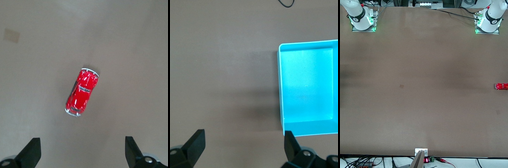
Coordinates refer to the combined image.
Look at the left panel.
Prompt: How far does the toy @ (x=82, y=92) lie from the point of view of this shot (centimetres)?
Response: 31.9 centimetres

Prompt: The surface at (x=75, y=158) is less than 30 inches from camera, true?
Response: yes

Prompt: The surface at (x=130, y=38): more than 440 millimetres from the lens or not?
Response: no

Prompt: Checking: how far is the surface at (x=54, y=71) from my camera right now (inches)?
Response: 13.0 inches

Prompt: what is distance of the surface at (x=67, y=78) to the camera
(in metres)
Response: 0.336 metres

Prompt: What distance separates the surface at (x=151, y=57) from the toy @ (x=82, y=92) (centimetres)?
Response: 18.9 centimetres

